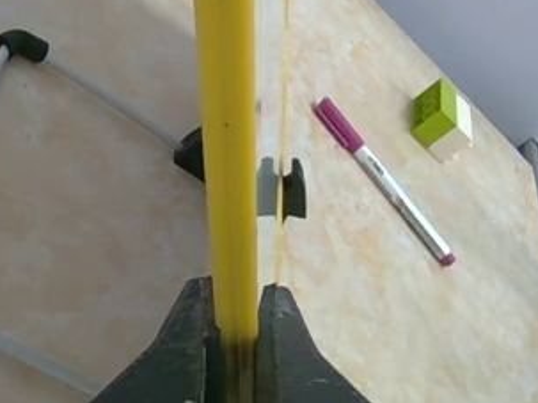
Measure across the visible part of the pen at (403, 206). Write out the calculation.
Real span ≈ 14.3 cm
Endpoints: (319, 102), (450, 265)
Span in pixels = √((450 - 319)² + (265 - 102)²) = 209 px
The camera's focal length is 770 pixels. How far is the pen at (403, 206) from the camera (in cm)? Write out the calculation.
Depth = focal length × real span / span in pixels = 770 × 14.3 / 209 = 52.7 cm
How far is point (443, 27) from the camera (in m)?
0.838
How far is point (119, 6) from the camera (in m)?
0.425
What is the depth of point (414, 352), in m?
0.435
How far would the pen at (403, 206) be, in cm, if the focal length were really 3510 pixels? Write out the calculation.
Depth = focal length × real span / span in pixels = 3510 × 14.3 / 209 = 240.2 cm
